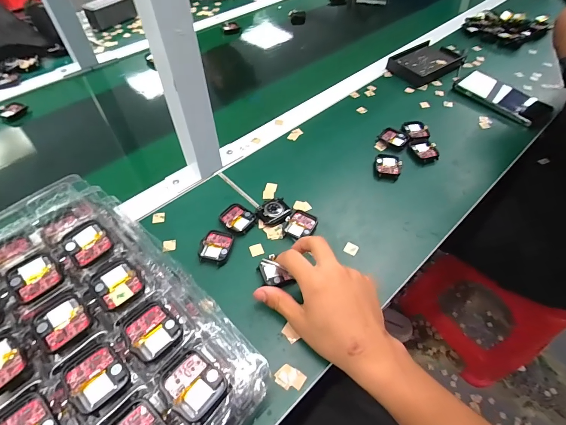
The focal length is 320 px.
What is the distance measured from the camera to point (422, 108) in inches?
23.28

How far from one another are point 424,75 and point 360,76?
123mm

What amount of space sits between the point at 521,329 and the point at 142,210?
935mm

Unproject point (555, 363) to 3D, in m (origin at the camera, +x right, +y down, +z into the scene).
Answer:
(0.895, 0.495, 1.036)

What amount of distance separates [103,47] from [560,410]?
160.1 centimetres

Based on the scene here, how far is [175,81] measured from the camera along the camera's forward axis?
358 mm

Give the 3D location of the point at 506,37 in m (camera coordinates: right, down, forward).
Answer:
(0.506, -0.395, 0.731)

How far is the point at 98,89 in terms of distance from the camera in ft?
2.303

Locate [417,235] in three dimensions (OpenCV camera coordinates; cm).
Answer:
(17.5, 3.0, 41.4)

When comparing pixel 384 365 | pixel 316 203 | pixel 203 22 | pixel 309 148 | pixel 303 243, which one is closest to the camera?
pixel 384 365

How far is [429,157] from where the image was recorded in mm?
495

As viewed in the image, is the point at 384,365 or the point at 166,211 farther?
the point at 166,211

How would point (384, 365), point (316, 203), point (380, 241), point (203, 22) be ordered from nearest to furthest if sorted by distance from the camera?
point (384, 365) → point (380, 241) → point (316, 203) → point (203, 22)

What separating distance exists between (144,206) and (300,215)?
0.216 metres

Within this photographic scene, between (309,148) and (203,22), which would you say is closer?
(309,148)

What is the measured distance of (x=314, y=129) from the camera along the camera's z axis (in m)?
0.552

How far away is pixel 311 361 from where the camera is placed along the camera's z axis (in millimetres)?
318

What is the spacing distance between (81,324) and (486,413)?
1.178 m

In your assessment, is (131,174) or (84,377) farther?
(131,174)

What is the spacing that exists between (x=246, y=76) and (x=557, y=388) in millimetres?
1567

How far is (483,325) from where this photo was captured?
1.141 m

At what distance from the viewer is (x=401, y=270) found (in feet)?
1.249

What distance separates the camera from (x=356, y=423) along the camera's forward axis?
1.136ft
